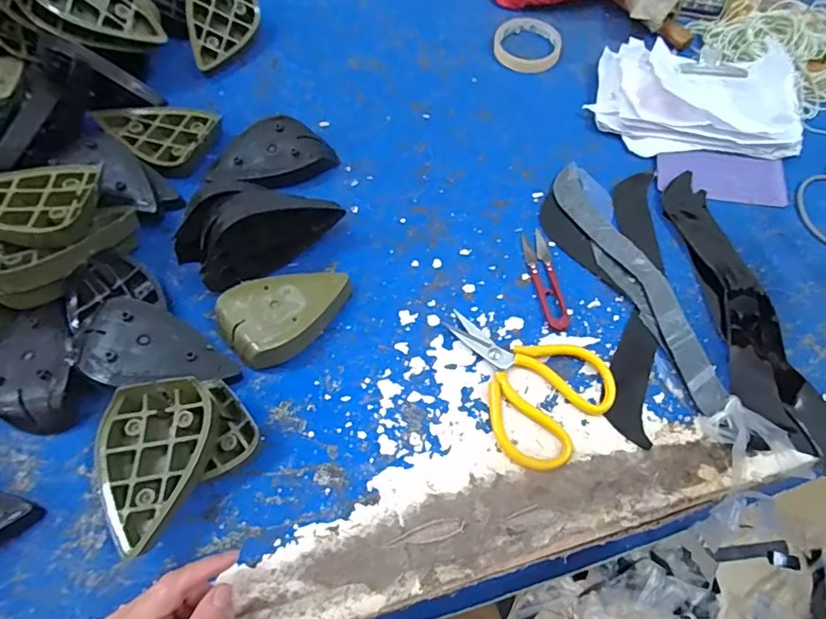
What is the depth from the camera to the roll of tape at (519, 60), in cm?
63.3
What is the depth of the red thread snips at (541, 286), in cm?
49.8
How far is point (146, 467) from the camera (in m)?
0.362
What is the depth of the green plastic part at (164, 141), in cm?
52.5
